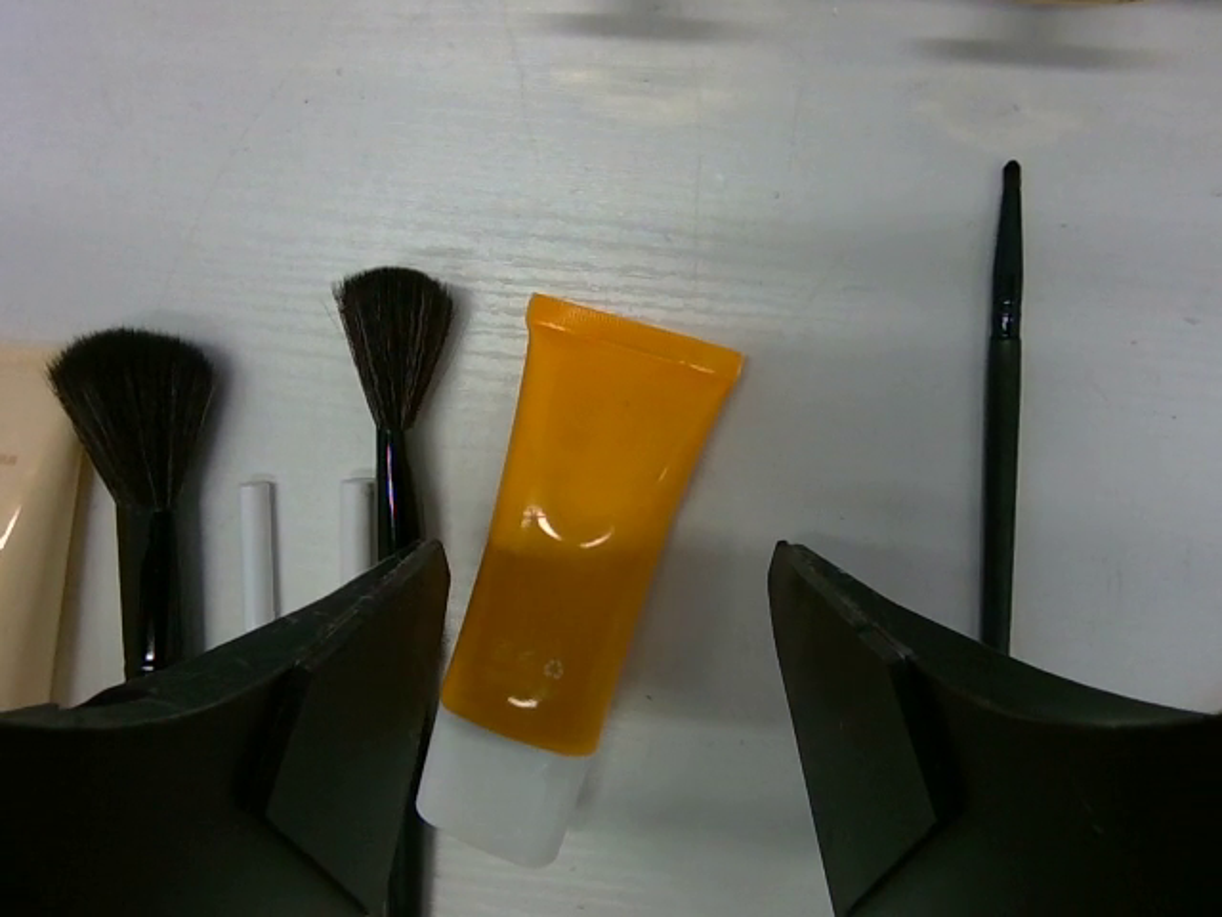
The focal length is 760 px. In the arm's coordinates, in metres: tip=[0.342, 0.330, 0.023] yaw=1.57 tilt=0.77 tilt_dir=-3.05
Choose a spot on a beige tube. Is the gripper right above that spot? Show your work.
Beige tube: at (41, 449)
Where the gripper would land: (606, 556)
Offset right in the picture ≈ -0.130 m
Offset up in the picture ≈ 0.022 m
Picture right, in the arm's axes = (cos(yaw), sin(yaw)) = (cos(1.57), sin(1.57)) = (0.001, 1.000)
Picture up, in the arm's axes = (-sin(yaw), cos(yaw)) = (-1.000, 0.001)
Move = offset right * picture right + offset up * picture up = -0.130 * (0.001, 1.000) + 0.022 * (-1.000, 0.001) = (-0.022, -0.130) m
New position = tip + move = (0.342, 0.330) + (-0.022, -0.130) = (0.320, 0.200) m
Distance to move = sqrt((-0.022)^2 + (-0.130)^2) = 0.132 m
Lined up (within 0.02 m)? 0.132 >= 0.02, so no
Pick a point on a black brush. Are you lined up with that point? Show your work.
Black brush: at (134, 390)
Where the gripper would land: (606, 556)
Offset right in the picture ≈ -0.102 m
Offset up in the picture ≈ 0.035 m
Picture right, in the arm's axes = (cos(yaw), sin(yaw)) = (cos(1.57), sin(1.57)) = (0.001, 1.000)
Picture up, in the arm's axes = (-sin(yaw), cos(yaw)) = (-1.000, 0.001)
Move = offset right * picture right + offset up * picture up = -0.102 * (0.001, 1.000) + 0.035 * (-1.000, 0.001) = (-0.035, -0.102) m
New position = tip + move = (0.342, 0.330) + (-0.035, -0.102) = (0.307, 0.228) m
Distance to move = sqrt((-0.035)^2 + (-0.102)^2) = 0.108 m
Lined up (within 0.02 m)? 0.108 >= 0.02, so no
